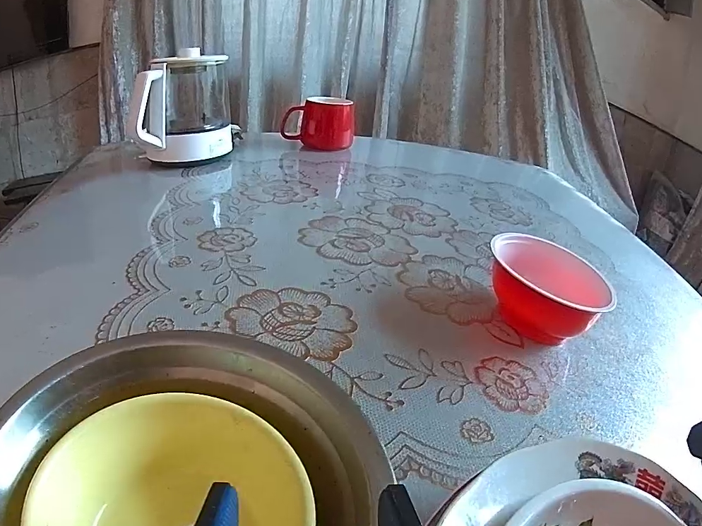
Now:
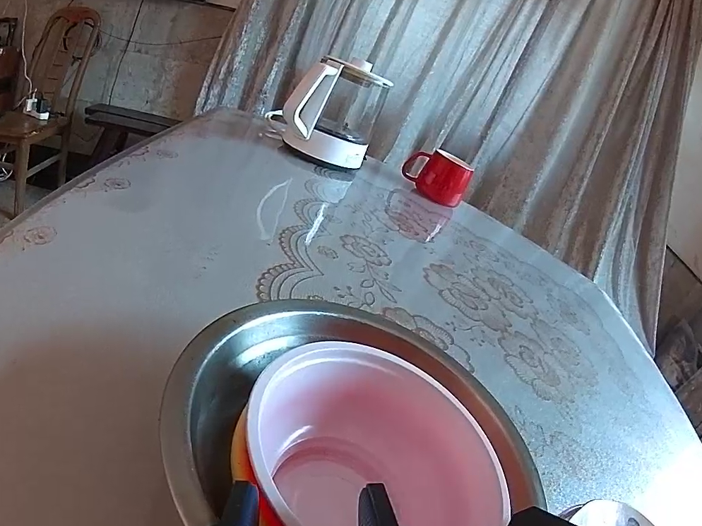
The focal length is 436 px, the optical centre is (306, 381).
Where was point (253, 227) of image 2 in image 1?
[101, 270]
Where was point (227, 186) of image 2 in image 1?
[82, 236]
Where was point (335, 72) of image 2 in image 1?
[160, 74]
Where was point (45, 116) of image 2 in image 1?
out of view
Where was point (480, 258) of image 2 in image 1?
[379, 190]
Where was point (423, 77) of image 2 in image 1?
[302, 31]
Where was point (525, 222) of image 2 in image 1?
[458, 130]
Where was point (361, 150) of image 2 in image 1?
[224, 133]
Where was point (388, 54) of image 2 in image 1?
[259, 24]
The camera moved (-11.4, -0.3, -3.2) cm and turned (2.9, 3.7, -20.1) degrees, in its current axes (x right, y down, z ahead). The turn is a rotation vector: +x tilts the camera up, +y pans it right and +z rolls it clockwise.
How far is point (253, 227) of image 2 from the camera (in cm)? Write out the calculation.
Same point in image 1: (101, 270)
Lens distortion: too large to triangulate
Depth ≈ 37.5 cm
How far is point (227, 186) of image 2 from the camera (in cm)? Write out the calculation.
Same point in image 1: (82, 236)
Lens distortion: too large to triangulate
Depth ≈ 42.3 cm
